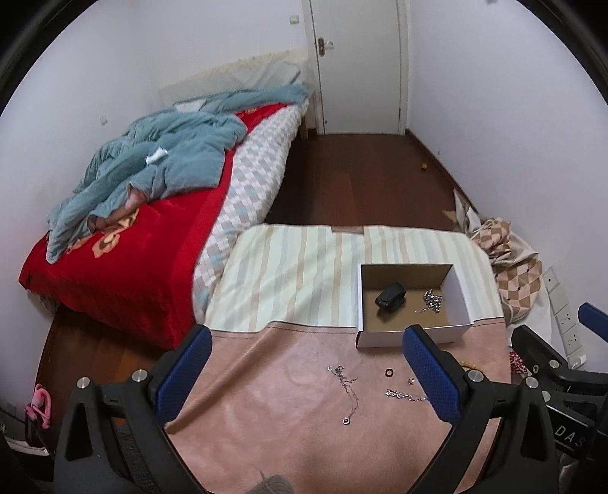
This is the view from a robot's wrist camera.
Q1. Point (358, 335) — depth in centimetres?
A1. 31

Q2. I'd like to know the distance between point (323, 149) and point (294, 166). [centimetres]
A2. 37

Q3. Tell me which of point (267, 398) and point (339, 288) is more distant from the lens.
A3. point (339, 288)

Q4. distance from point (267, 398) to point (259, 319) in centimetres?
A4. 14

